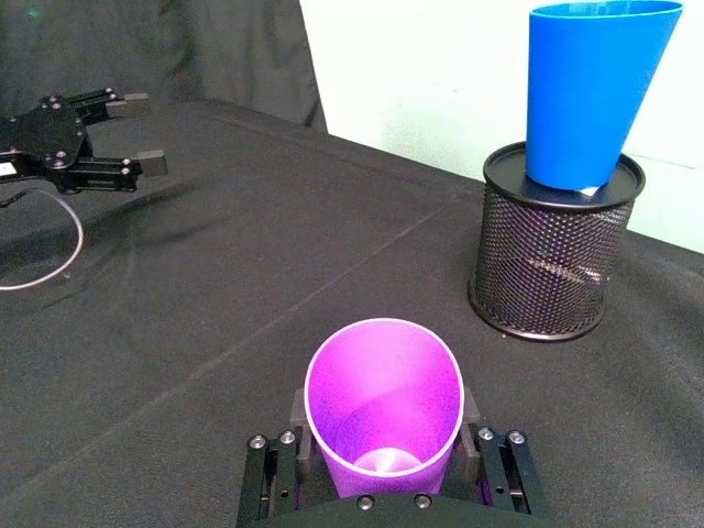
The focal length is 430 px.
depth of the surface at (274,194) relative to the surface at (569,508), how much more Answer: 10.8 inches.
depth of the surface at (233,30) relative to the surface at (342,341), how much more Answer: 24.4 inches.
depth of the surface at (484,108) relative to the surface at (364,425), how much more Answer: 21.1 inches.
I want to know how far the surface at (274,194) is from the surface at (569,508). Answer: 14.8 inches.
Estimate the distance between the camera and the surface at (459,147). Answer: 31.2 inches.
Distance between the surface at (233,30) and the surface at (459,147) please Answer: 18.2 inches.
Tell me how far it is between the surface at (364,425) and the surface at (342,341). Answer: 1.7 inches.
